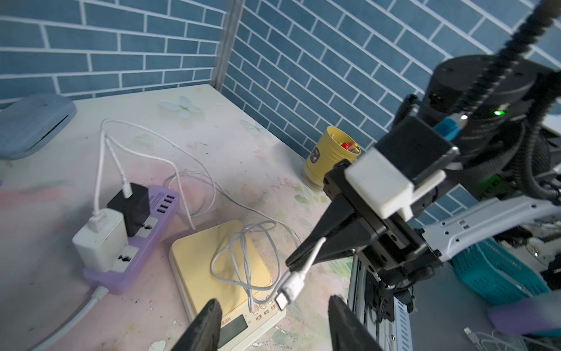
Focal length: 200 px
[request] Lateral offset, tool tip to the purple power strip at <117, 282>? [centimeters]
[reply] 18.8 cm to the left
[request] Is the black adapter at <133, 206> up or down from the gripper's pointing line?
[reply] Down
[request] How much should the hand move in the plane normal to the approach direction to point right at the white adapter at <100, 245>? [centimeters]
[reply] 18.3 cm to the left; 5.5 cm down
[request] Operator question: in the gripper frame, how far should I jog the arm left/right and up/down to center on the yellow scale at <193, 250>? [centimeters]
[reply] 12.1 cm to the left; 12.5 cm down
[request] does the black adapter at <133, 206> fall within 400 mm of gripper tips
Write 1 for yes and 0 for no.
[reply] 1
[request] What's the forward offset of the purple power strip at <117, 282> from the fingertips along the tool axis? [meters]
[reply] Approx. 0.101 m
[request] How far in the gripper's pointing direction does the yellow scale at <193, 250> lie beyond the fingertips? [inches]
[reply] Approx. 6.4 in
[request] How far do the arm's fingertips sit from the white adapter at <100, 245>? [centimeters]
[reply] Approx. 21.4 cm
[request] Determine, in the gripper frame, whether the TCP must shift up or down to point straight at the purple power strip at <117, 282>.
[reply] Down
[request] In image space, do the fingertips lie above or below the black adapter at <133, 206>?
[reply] Below
